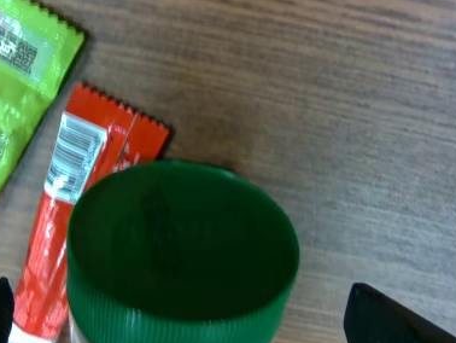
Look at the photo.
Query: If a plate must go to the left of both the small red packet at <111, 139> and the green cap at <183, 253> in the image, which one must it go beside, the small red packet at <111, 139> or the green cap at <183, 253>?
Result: the small red packet
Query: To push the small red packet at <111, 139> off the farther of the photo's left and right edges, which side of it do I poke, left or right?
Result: left
